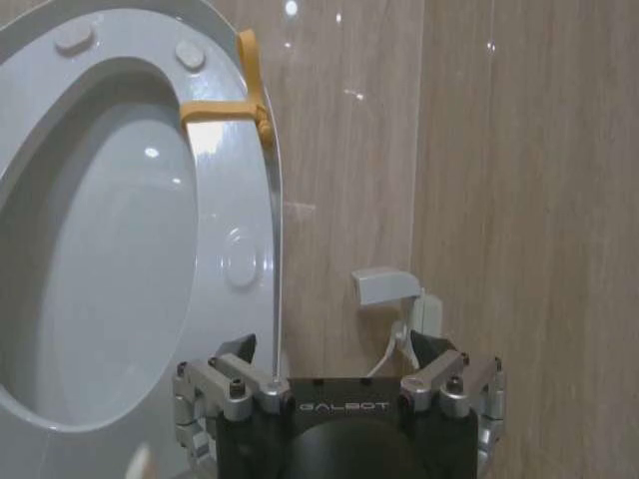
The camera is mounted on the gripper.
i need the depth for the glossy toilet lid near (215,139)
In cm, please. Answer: 35.7
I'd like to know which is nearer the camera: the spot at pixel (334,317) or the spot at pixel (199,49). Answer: spot at pixel (199,49)
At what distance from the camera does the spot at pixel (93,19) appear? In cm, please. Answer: 38.5
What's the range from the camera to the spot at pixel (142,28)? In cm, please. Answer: 39.6
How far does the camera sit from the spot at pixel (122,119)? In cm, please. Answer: 39.4
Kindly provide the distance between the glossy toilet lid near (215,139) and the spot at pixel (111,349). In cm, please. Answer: 20.6
